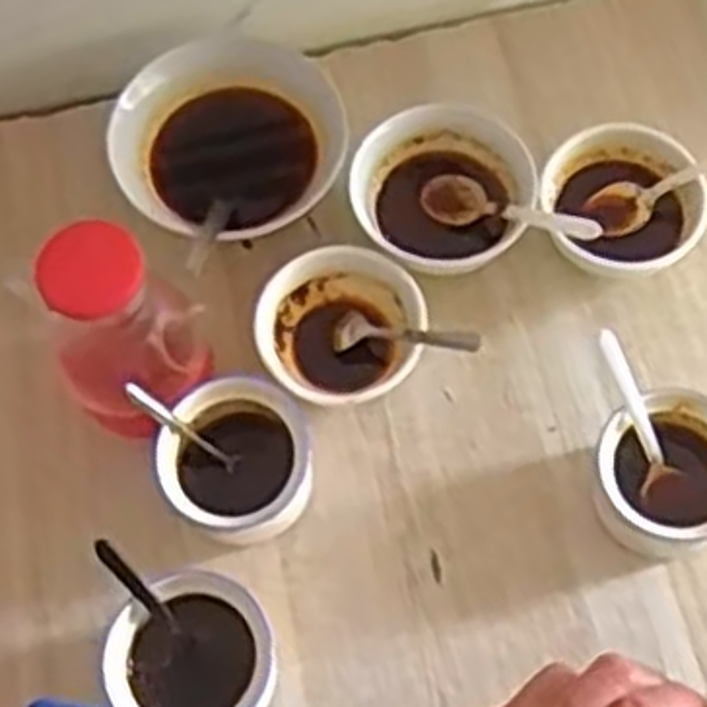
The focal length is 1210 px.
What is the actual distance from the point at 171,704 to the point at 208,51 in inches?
15.55

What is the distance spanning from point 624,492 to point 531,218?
16.5 centimetres

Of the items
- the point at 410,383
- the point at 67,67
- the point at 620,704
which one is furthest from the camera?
the point at 67,67

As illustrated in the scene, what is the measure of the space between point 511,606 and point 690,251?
248mm

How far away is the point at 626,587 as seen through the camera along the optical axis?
2.233ft

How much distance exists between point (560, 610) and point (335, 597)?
12.8cm

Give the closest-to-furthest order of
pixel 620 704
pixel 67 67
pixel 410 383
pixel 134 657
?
pixel 620 704
pixel 134 657
pixel 410 383
pixel 67 67

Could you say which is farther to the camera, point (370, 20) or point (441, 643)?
point (370, 20)

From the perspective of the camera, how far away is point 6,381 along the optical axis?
740 mm

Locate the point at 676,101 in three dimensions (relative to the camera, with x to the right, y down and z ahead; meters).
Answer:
(0.237, -0.184, 0.864)

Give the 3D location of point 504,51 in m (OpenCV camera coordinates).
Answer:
(0.109, -0.218, 0.857)

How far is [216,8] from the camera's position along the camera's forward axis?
780 millimetres

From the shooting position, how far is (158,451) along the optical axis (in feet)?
2.186

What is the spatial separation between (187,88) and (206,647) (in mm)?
350

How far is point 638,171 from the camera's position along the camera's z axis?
2.461 feet

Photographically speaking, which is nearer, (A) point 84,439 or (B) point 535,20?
(A) point 84,439

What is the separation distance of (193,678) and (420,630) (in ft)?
0.411

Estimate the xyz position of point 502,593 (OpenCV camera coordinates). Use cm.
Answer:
(8.5, 13.5, 69.1)

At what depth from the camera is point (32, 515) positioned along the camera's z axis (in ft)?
2.327

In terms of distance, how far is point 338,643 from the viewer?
2.262 ft

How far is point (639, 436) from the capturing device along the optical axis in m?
0.663

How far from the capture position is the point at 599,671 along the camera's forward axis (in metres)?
0.509

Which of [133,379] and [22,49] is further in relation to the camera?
[22,49]
